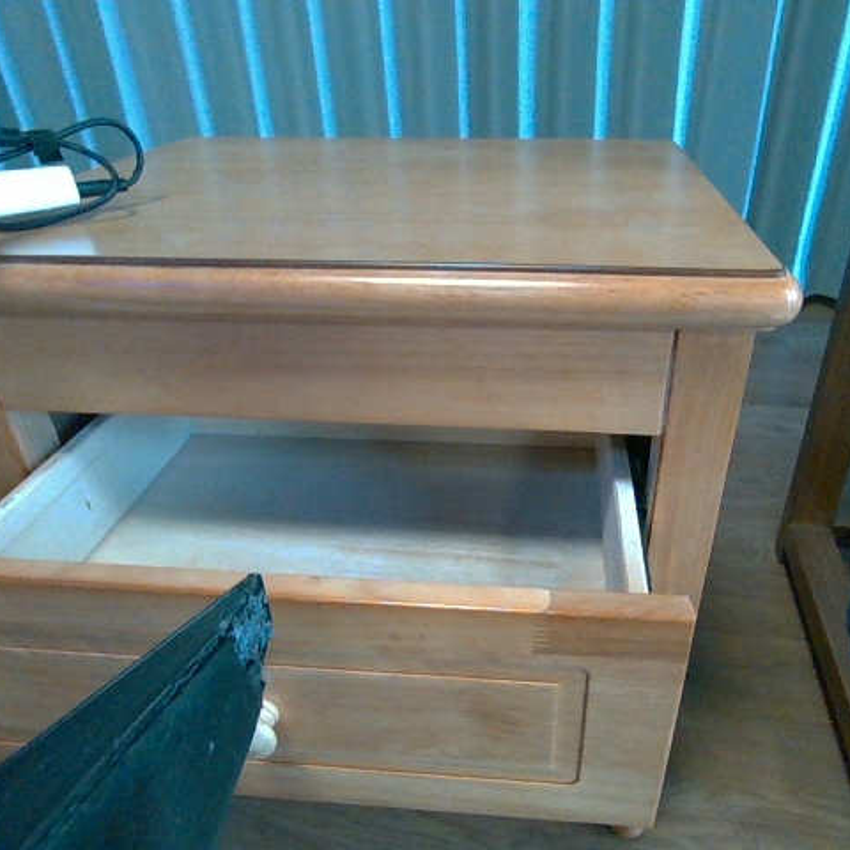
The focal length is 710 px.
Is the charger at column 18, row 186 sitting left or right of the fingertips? left
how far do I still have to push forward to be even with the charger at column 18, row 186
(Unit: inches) approximately 12.4in
